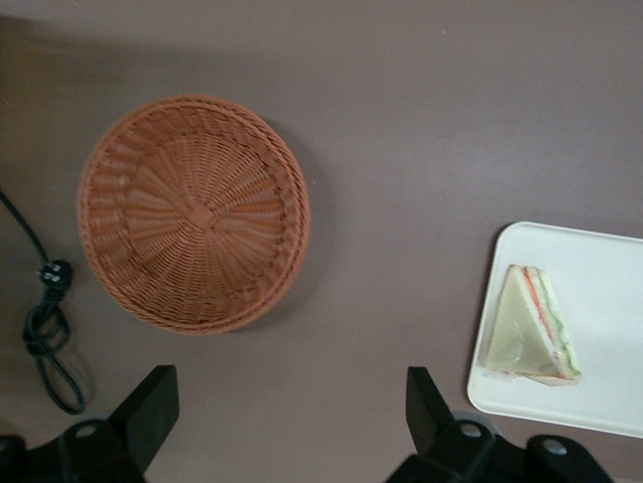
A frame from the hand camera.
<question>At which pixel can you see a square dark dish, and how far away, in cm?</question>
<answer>Not in the image</answer>
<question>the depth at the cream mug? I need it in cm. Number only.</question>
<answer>Not in the image</answer>
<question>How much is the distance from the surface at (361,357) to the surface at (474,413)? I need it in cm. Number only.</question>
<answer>17.8</answer>
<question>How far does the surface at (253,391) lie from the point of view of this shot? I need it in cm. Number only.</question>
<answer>55.7</answer>
